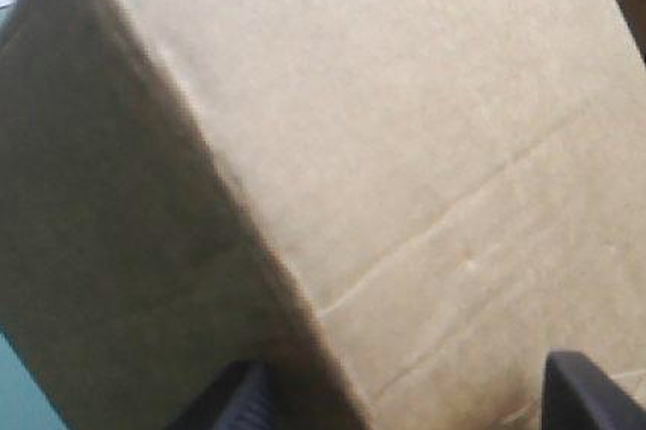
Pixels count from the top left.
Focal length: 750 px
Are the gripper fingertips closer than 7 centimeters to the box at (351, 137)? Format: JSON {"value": true}
